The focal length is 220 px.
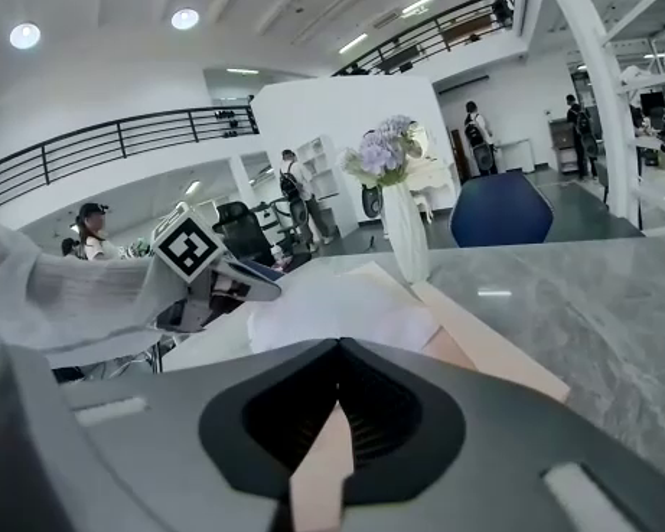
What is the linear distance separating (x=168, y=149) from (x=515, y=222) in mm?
5182

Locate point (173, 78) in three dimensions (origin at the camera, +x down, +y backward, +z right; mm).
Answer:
(-3923, -3105, -3570)

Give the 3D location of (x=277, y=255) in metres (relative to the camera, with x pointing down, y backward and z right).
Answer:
(-0.089, -2.017, -0.513)

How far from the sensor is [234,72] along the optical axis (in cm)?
443.1

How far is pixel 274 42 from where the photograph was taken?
4453mm

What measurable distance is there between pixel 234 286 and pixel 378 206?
2.66 m

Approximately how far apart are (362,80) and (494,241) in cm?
345.0

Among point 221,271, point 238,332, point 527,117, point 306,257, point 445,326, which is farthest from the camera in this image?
point 527,117

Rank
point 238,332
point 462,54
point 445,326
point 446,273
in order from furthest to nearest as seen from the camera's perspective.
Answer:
point 462,54 → point 238,332 → point 446,273 → point 445,326

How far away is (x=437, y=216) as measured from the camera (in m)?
2.99

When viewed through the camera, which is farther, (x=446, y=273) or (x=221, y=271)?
(x=446, y=273)

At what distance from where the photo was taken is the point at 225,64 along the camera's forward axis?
3.72 metres

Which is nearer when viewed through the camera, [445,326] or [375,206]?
[445,326]

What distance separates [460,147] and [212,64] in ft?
19.91

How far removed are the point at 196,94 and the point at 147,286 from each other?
19.167ft

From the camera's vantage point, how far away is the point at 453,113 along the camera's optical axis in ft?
11.23

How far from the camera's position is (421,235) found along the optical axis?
1.362 feet

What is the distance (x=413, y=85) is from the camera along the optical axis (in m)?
2.39

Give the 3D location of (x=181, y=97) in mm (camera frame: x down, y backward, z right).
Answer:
(-3502, -3333, -3361)

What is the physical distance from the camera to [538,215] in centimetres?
66.9

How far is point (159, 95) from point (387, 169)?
558.5 centimetres

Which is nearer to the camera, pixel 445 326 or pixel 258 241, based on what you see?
pixel 445 326

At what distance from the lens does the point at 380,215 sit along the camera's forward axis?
9.514 feet
